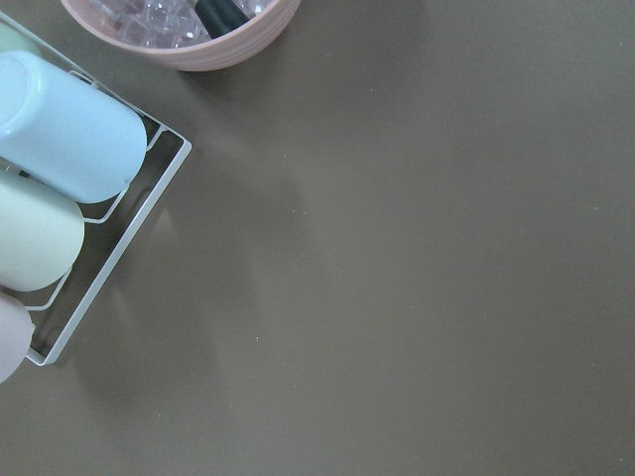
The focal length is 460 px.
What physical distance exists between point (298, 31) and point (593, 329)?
341mm

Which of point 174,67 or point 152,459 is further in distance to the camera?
point 152,459

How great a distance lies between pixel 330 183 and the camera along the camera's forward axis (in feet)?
1.26

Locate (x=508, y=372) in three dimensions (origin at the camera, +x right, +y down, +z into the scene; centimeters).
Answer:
(14.6, 10.1, 35.3)

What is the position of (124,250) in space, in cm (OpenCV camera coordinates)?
(-16.7, 0.8, 39.8)

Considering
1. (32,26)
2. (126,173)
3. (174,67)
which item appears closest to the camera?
(126,173)

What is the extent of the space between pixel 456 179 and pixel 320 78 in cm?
14.3

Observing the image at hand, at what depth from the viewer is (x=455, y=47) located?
1.258 ft

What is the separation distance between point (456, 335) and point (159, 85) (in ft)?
1.09

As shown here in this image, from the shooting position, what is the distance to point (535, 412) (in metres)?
0.35

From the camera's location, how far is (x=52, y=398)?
393 mm

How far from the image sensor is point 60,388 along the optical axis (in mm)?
393

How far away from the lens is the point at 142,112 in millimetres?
401

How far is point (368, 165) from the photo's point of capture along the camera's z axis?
38.2 centimetres

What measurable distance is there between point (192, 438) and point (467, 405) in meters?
0.22

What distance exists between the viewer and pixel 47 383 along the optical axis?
395 mm

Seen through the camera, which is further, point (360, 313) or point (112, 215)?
point (112, 215)

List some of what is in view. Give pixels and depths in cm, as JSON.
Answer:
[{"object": "pink bowl", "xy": [180, 30], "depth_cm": 36.4}]
